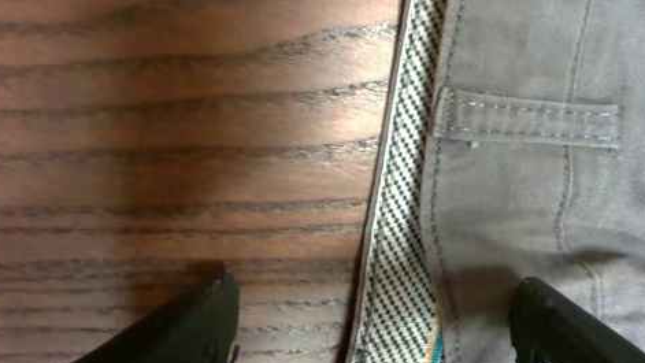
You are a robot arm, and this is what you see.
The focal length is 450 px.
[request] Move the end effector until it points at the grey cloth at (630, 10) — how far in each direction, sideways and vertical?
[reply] 0.066 metres right and 0.051 metres up in the gripper's own frame.
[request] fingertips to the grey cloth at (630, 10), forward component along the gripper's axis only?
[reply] 0.047 metres or so.
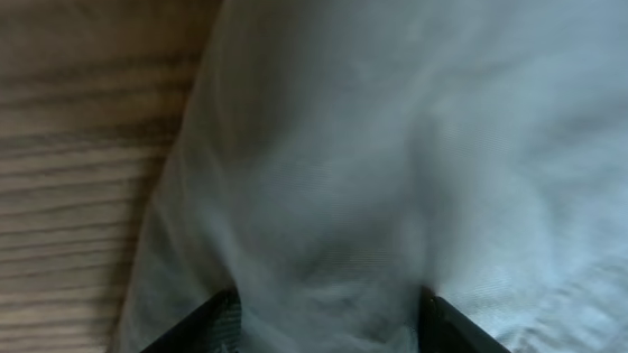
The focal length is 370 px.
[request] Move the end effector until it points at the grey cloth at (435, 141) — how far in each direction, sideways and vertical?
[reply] 0.032 metres right and 0.034 metres up in the gripper's own frame.
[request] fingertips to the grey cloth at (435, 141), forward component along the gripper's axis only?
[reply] 0.034 metres or so.
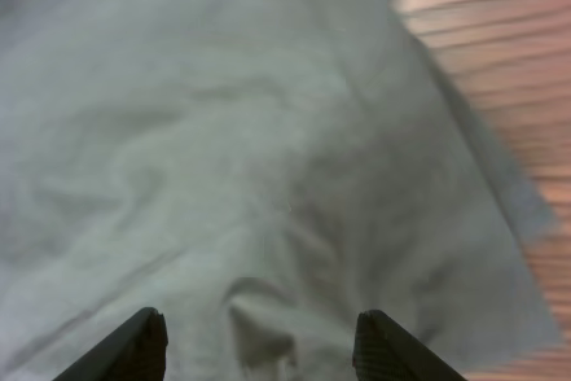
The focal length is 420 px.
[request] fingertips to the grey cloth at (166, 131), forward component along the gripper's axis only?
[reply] 0.147 metres or so.
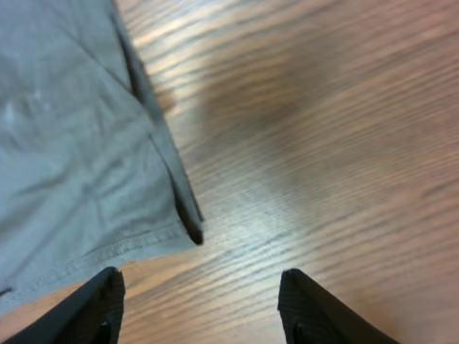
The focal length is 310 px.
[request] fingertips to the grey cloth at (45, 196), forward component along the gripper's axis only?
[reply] 0.134 metres or so.
